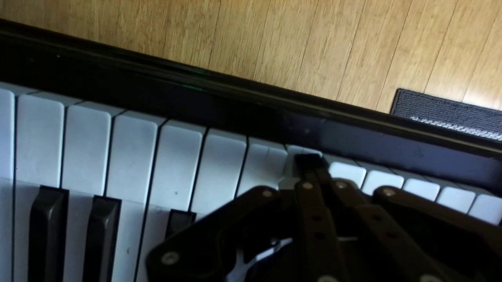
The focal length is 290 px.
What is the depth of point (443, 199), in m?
0.17
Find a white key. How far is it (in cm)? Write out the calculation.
Location: (224, 152)
Opposite edges: (199, 169), (238, 178)
Apparent size = sqrt((238 - 199)^2 + (178 - 169)^2) = 40 px
Physical size: about 2.2 cm
Depth = focal length * physical size / apparent size = 290 * 2.2 / 40 = 15.9 cm
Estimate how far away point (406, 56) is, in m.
0.85
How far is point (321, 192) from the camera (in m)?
0.13
